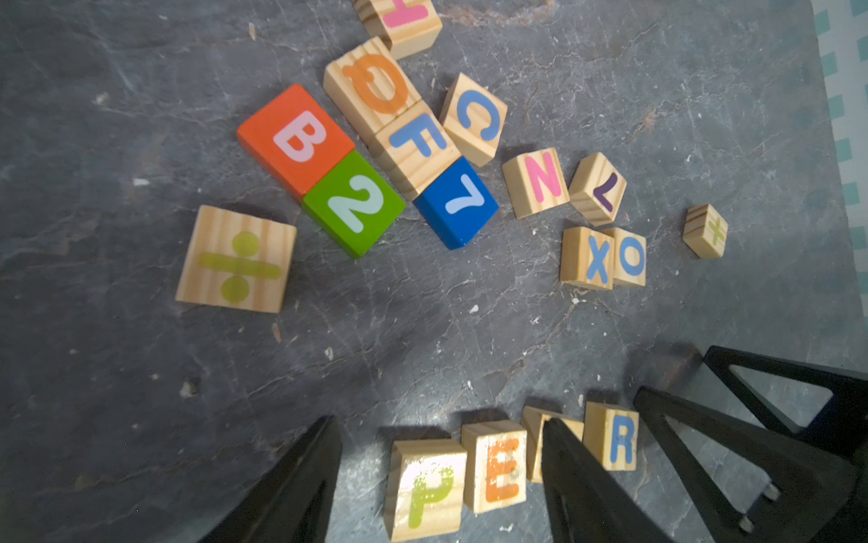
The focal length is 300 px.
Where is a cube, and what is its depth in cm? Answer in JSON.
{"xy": [290, 136], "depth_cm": 11.2}
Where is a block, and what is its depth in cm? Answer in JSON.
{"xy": [239, 251], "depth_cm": 10.3}
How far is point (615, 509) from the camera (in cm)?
6.1
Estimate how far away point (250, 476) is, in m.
0.11
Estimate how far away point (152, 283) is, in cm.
10.4
